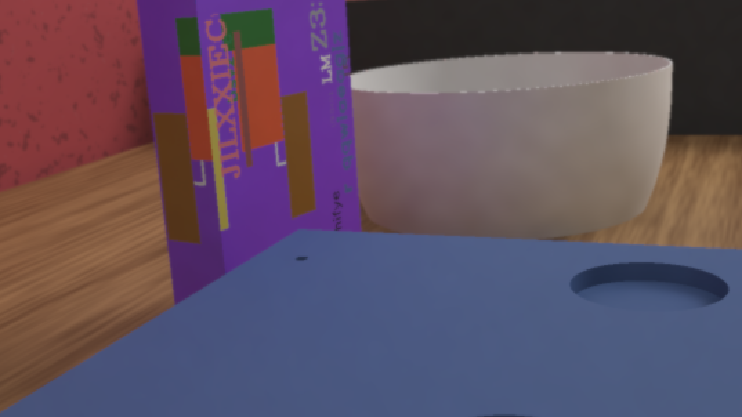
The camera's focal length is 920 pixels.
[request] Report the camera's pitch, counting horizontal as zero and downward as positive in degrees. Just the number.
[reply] 14
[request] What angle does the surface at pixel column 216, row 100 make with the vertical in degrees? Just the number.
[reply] 0
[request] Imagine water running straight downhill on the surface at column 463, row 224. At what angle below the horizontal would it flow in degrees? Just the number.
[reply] 72
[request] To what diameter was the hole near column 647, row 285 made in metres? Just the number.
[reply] 0.046
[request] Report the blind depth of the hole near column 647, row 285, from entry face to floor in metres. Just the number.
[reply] 0.006
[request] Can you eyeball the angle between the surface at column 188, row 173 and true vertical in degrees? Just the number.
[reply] 0
